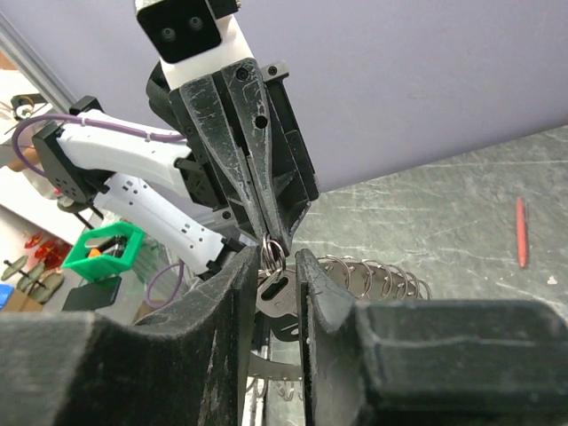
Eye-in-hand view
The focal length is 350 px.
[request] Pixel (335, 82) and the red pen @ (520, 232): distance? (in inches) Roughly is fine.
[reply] 16 in.
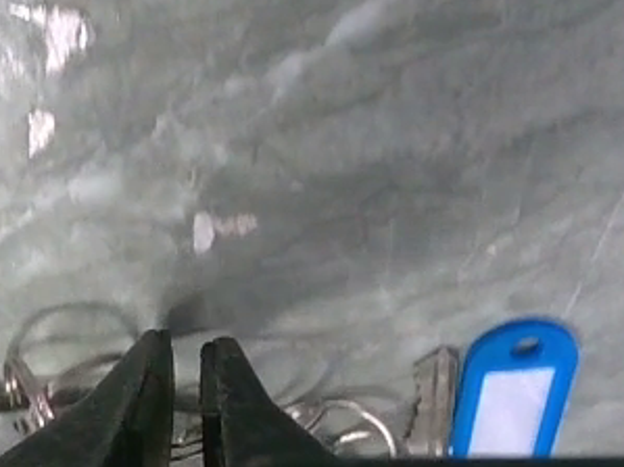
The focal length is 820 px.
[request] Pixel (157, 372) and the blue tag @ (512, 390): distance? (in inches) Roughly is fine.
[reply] 3 in.
